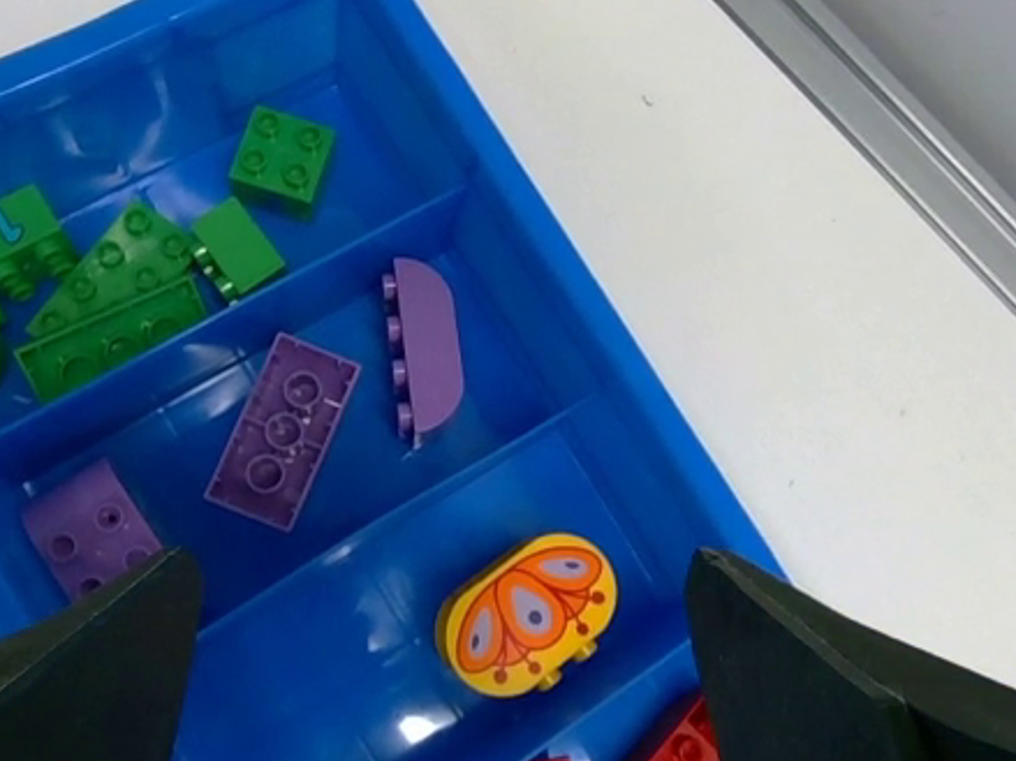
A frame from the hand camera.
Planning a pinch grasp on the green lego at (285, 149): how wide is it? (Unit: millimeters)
31 millimeters
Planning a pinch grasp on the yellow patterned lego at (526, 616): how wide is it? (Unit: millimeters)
39 millimeters
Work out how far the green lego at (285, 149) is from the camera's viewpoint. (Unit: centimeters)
33.4 centimeters
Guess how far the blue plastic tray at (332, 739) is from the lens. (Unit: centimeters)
31.9 centimeters
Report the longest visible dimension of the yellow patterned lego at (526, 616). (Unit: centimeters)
6.2 centimeters
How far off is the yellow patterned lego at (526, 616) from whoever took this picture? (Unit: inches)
12.0 inches
